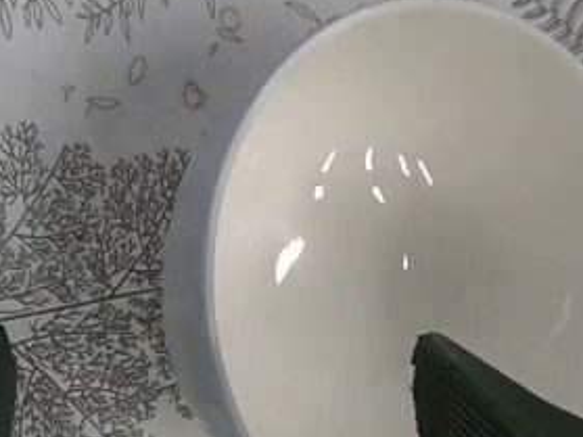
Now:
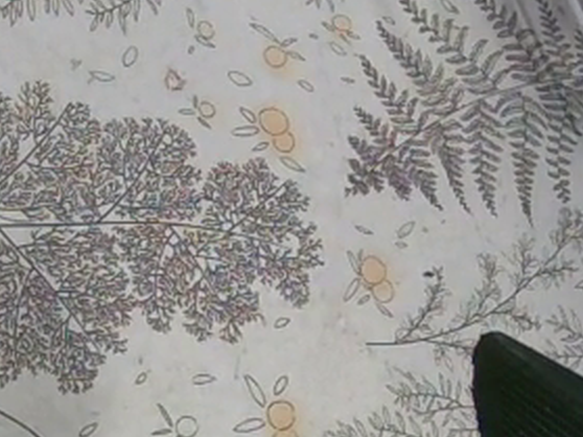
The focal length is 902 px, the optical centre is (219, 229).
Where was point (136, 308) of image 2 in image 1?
[162, 395]
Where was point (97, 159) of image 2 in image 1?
[104, 216]
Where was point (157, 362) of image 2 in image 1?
out of view
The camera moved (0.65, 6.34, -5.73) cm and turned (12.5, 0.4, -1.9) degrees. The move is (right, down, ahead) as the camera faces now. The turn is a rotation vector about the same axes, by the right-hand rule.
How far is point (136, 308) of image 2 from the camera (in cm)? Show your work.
Match in image 1: (162, 395)
Lens distortion: small
With the camera's turn undone = (162, 395) rotated by (-12.5, -0.4, 1.9) degrees = (142, 608)
Parallax in y = 608 - 308 = 300 px
Pixels from centre = 608 - 229 = 379 px
Depth = (focal length · move down - pixels from centre · move ahead) / parallax = (902 · 6.34 - 379 · (-5.73)) / 300 = (5718.68 - (-2171.67)) / 300 = 7890.35 / 300 = 26.3 cm
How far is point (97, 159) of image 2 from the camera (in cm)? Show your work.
Match in image 1: (104, 216)
Lens distortion: small
With the camera's turn undone = (104, 216) rotated by (-12.5, -0.4, 1.9) degrees = (92, 411)
Parallax in y = 411 - 159 = 252 px
Pixels from centre = 411 - 229 = 182 px
Depth = (focal length · move down - pixels from centre · move ahead) / parallax = (902 · 6.34 - 182 · (-5.73)) / 252 = (5718.68 - (-1042.86)) / 252 = 6761.54 / 252 = 26.8 cm
